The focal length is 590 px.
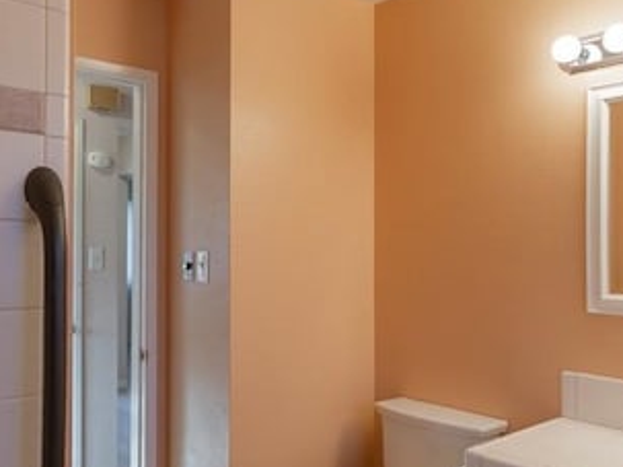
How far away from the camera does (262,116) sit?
216 cm

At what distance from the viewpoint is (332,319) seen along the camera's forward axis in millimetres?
2377

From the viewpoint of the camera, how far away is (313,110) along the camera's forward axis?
2335mm

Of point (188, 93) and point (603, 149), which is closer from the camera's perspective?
point (603, 149)

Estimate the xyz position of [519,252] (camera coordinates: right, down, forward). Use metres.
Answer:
(0.69, 0.06, 2.08)

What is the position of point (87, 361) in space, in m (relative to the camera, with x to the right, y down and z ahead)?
(-1.19, 0.68, 3.02)

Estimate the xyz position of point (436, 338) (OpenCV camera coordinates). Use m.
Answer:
(0.47, 0.40, 2.29)

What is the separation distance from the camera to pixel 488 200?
2.16 meters

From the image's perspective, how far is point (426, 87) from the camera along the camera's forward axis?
237cm

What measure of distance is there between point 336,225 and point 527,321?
789 millimetres

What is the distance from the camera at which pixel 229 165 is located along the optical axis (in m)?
2.06

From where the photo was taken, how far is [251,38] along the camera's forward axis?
7.00 ft

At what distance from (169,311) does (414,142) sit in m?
1.18

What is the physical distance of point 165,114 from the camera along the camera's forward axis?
235cm

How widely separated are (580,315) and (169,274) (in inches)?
57.6

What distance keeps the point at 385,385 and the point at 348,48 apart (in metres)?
1.40

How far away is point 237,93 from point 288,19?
40 centimetres

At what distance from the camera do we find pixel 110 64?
7.21 ft

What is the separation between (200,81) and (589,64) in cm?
130

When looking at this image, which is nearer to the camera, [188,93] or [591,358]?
[591,358]

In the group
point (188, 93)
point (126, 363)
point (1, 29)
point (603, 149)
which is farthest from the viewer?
point (126, 363)

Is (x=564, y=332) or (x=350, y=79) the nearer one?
(x=564, y=332)

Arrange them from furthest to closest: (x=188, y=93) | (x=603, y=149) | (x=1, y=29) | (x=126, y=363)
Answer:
1. (x=126, y=363)
2. (x=188, y=93)
3. (x=603, y=149)
4. (x=1, y=29)
